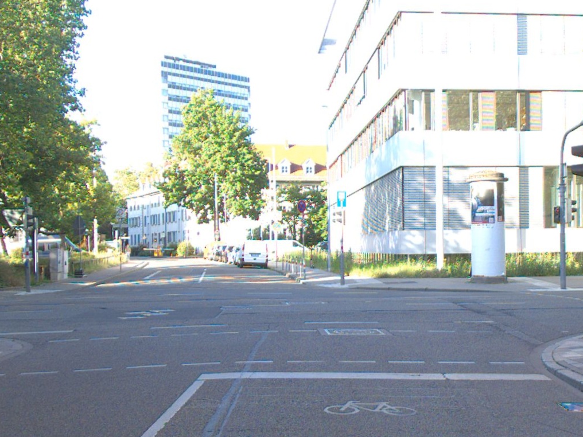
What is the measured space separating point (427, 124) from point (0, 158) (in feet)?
73.7

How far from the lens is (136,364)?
12.9 metres

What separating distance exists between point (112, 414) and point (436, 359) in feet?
17.5

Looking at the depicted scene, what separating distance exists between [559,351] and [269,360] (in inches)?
171

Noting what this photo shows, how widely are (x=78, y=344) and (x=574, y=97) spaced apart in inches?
1460

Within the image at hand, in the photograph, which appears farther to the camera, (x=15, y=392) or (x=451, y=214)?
(x=451, y=214)

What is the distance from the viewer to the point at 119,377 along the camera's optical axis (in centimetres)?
1167

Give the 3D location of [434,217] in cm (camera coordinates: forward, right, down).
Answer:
(4685, 729, -7)

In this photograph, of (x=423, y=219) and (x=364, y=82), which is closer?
(x=423, y=219)

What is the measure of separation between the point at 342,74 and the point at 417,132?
32.7 m

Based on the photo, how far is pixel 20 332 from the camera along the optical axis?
1846cm

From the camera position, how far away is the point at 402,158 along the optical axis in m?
46.8

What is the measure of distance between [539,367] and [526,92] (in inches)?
1465

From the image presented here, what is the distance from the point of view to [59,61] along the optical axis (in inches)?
1485

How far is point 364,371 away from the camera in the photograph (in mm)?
11446

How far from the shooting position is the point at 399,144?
46.6 meters

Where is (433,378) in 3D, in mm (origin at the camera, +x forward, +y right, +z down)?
(10988, 1707, 1827)

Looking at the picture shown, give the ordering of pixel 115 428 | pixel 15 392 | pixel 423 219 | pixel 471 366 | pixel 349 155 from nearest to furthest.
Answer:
pixel 115 428 < pixel 15 392 < pixel 471 366 < pixel 423 219 < pixel 349 155

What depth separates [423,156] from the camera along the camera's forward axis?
46793 millimetres

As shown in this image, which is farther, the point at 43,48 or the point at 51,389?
the point at 43,48

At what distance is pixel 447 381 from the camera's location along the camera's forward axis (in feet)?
35.2

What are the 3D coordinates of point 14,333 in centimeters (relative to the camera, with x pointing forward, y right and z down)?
(1846, -534, 213)

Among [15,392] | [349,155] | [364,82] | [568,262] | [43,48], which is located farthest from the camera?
[349,155]
